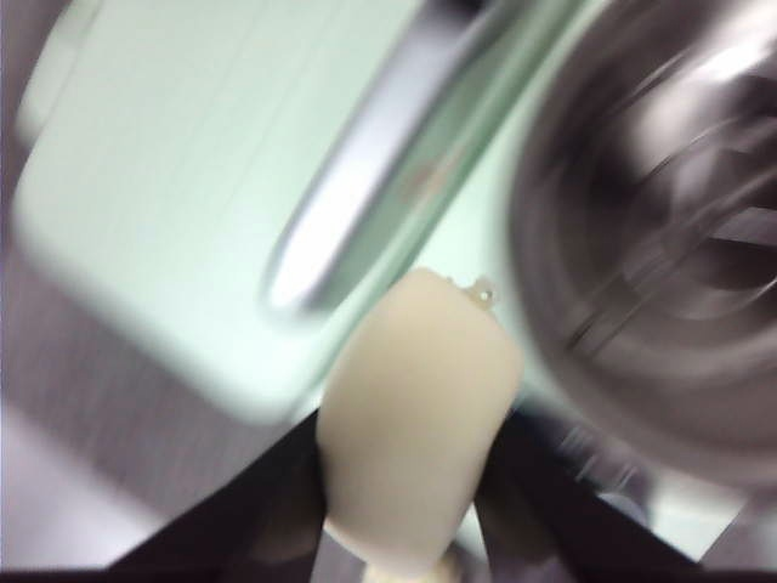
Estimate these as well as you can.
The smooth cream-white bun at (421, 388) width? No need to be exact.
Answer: The smooth cream-white bun at (421, 388) is approximately 3 centimeters in width.
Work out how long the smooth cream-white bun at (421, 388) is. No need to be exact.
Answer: The estimated length of the smooth cream-white bun at (421, 388) is 6 centimeters.
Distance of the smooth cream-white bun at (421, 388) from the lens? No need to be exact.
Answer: Relative to the camera, the smooth cream-white bun at (421, 388) sits at a depth of 10 centimeters.
